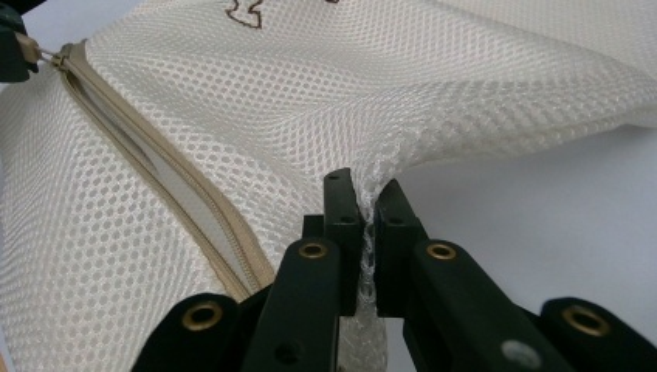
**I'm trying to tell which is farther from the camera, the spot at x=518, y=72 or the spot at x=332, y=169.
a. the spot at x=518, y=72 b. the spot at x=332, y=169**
a. the spot at x=518, y=72

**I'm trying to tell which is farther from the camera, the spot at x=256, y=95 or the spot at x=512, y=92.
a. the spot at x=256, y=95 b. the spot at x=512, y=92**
a. the spot at x=256, y=95

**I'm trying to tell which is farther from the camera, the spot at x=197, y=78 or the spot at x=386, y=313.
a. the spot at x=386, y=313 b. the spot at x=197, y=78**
b. the spot at x=197, y=78

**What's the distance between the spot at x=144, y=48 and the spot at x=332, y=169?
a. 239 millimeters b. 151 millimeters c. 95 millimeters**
b. 151 millimeters

